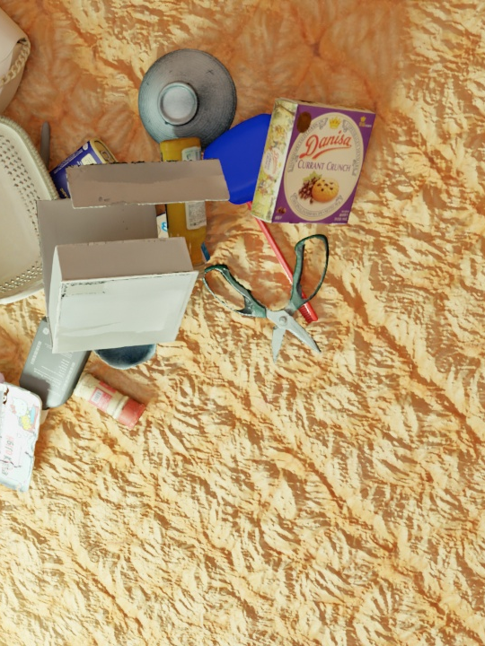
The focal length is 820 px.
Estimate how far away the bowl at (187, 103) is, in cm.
108.9
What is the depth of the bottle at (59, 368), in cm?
126.9
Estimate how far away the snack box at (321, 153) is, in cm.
102.8
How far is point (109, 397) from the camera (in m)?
1.234
